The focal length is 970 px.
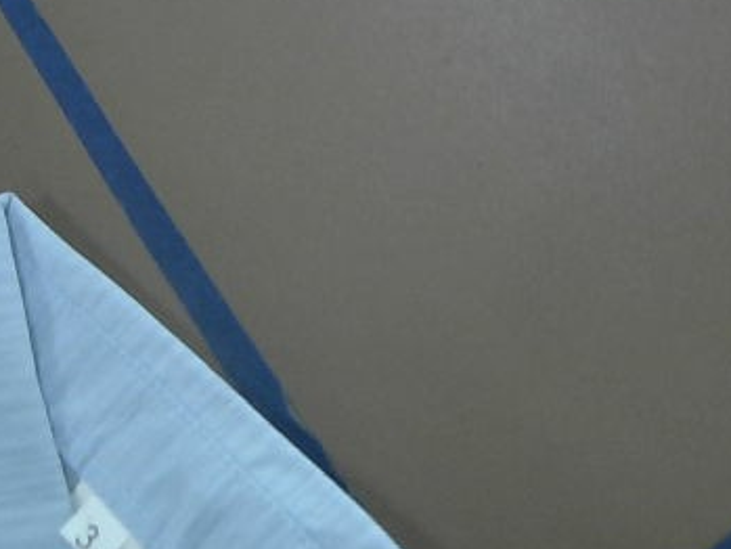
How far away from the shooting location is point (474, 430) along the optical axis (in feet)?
0.752

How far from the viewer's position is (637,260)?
0.230 metres

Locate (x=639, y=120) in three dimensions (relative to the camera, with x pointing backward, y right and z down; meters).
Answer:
(-0.239, 0.069, -0.039)

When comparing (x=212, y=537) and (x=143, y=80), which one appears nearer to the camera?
(x=212, y=537)

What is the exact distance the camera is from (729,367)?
217 mm

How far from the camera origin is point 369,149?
0.257 m

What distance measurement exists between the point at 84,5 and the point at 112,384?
12.1cm

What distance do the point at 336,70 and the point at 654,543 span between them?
145mm

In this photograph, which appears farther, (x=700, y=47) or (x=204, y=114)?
(x=204, y=114)

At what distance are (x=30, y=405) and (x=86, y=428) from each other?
16 millimetres

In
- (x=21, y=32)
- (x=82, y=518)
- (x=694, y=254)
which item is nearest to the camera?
(x=694, y=254)

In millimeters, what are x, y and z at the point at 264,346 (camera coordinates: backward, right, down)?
(-251, -26, 18)

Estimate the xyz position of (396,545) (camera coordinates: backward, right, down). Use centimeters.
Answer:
(-22.0, 0.7, 6.0)

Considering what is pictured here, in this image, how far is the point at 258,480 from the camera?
0.237 metres

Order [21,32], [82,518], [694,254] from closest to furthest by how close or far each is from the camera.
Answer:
[694,254] → [82,518] → [21,32]

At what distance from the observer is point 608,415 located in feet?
0.728

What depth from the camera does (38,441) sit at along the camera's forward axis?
25.5cm

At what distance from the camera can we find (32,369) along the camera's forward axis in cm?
25.8

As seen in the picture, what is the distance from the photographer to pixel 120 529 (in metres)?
0.245

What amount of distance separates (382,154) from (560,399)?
79 mm

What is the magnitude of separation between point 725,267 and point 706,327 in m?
0.015

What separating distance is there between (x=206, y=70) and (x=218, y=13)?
1.8 centimetres

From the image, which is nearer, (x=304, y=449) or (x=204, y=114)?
(x=304, y=449)
